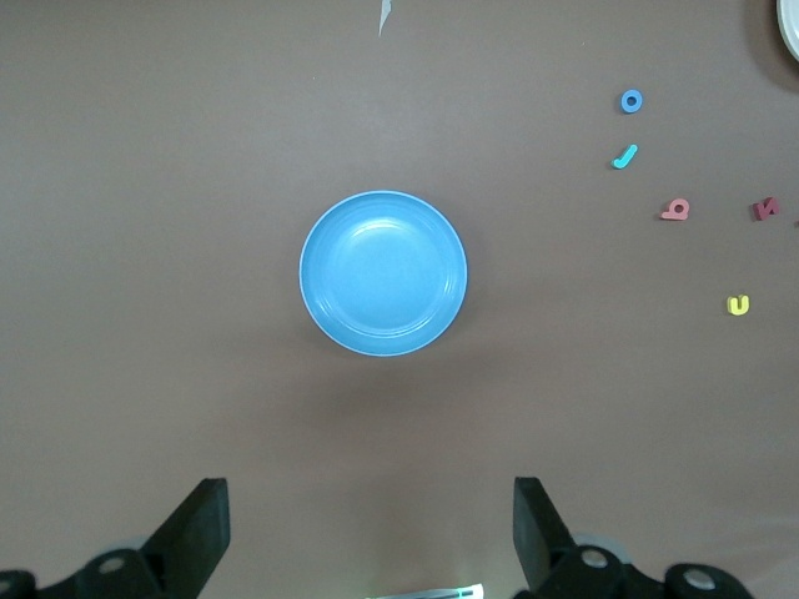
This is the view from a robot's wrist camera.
What is the depth value of the blue plate located at (383, 258)? Tell me briefly. The z-distance from the camera to the blue plate located at (383, 258) is 58 cm.
Would the blue plate located at (383, 258) go between two walls 8.2 cm apart? no
